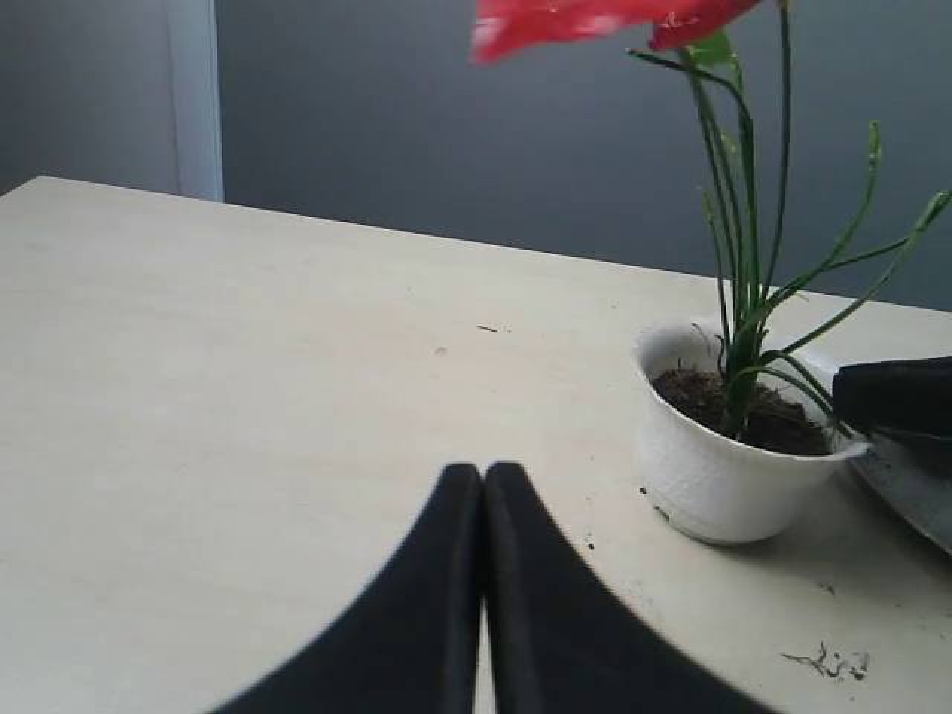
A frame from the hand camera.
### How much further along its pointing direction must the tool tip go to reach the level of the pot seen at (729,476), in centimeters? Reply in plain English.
The gripper's remaining advance to be level with the pot seen at (729,476) is 22.3 centimeters.

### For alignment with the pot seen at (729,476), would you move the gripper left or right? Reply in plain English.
With respect to the fingers, the pot seen at (729,476) is located on the right.

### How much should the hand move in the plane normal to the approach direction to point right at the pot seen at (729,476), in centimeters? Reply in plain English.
To line the gripper up with the pot seen at (729,476) in its own frame, it should move 12.9 centimeters right and 13.3 centimeters down.

